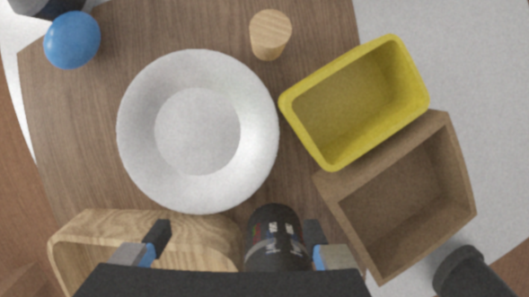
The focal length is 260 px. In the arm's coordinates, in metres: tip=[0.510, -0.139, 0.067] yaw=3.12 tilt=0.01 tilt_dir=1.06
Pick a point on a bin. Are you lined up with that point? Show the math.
Bin: pixel (356, 101)
Spot straight below the gripper: (242, 192)
Gap right in the picture ≈ 0.104 m
Gap up in the picture ≈ 0.081 m
Picture right, in the arm's axes = (cos(yaw), sin(yaw)) = (cos(3.12), sin(3.12)) = (-1.000, 0.022)
Picture up, in the arm's axes = (-sin(yaw), cos(yaw)) = (-0.022, -1.000)
Move = gap right × picture right + gap up × picture up = 0.104 × (-1.000, 0.022) + 0.081 × (-0.022, -1.000) = (-0.106, -0.079) m
Goal = tip + move = (0.510, -0.139) + (-0.106, -0.079) = (0.404, -0.218) m
Length of the move = √((-0.106)² + (-0.079)²) = 0.132 m
Lined up (within 0.02 m)? 0.132 ≥ 0.02, so no
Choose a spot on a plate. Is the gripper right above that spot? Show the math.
Plate: pixel (198, 131)
Spot straight below the gripper: (242, 192)
Gap right in the picture ≈ -0.039 m
Gap up in the picture ≈ 0.053 m
Picture right, in the arm's axes = (cos(yaw), sin(yaw)) = (cos(3.12), sin(3.12)) = (-1.000, 0.022)
Picture up, in the arm's axes = (-sin(yaw), cos(yaw)) = (-0.022, -1.000)
Move = gap right × picture right + gap up × picture up = -0.039 × (-1.000, 0.022) + 0.053 × (-0.022, -1.000) = (0.038, -0.054) m
Goal = tip + move = (0.510, -0.139) + (0.038, -0.054) = (0.548, -0.193) m
Length of the move = √(0.038² + (-0.054)²) = 0.066 m
Lined up (within 0.02 m)? 0.066 ≥ 0.02, so no
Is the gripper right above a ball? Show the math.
Ball: pixel (72, 40)
Spot straight below the gripper: (242, 192)
Gap right in the picture ≈ -0.138 m
Gap up in the picture ≈ 0.146 m
Picture right, in the arm's axes = (cos(yaw), sin(yaw)) = (cos(3.12), sin(3.12)) = (-1.000, 0.022)
Picture up, in the arm's axes = (-sin(yaw), cos(yaw)) = (-0.022, -1.000)
Move = gap right × picture right + gap up × picture up = -0.138 × (-1.000, 0.022) + 0.146 × (-0.022, -1.000) = (0.135, -0.149) m
Goal = tip + move = (0.510, -0.139) + (0.135, -0.149) = (0.645, -0.288) m
Length of the move = √(0.135² + (-0.149)²) = 0.201 m
Lined up (within 0.02 m)? 0.201 ≥ 0.02, so no
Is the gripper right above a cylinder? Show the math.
Cylinder: pixel (269, 33)
Spot straight below the gripper: (242, 192)
Gap right in the picture ≈ 0.023 m
Gap up in the picture ≈ 0.125 m
Picture right, in the arm's axes = (cos(yaw), sin(yaw)) = (cos(3.12), sin(3.12)) = (-1.000, 0.022)
Picture up, in the arm's axes = (-sin(yaw), cos(yaw)) = (-0.022, -1.000)
Move = gap right × picture right + gap up × picture up = 0.023 × (-1.000, 0.022) + 0.125 × (-0.022, -1.000) = (-0.026, -0.124) m
Goal = tip + move = (0.510, -0.139) + (-0.026, -0.124) = (0.484, -0.263) m
Length of the move = √((-0.026)² + (-0.124)²) = 0.127 m
Lined up (within 0.02 m)? 0.127 ≥ 0.02, so no
